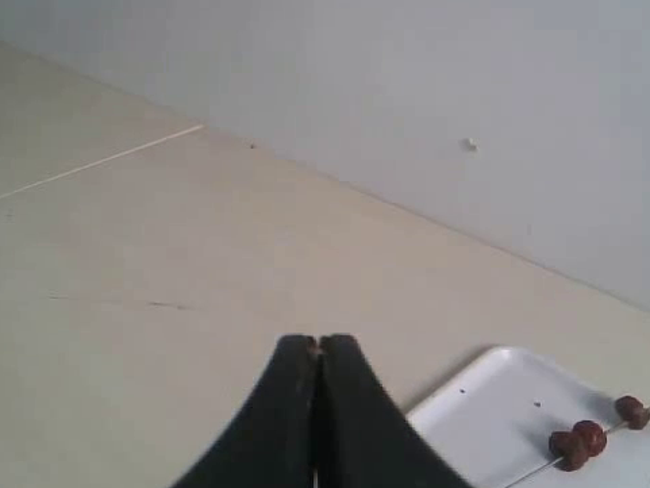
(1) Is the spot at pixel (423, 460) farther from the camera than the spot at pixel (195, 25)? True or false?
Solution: False
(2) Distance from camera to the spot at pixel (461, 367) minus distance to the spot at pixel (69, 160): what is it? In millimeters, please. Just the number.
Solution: -361
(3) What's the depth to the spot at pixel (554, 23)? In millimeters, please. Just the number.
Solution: 666
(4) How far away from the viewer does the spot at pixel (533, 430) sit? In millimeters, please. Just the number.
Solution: 579
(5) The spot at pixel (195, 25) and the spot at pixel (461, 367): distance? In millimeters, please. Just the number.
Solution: 695
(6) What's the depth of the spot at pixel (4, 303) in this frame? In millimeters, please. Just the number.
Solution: 712
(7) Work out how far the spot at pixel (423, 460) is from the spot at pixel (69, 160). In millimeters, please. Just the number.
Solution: 1018
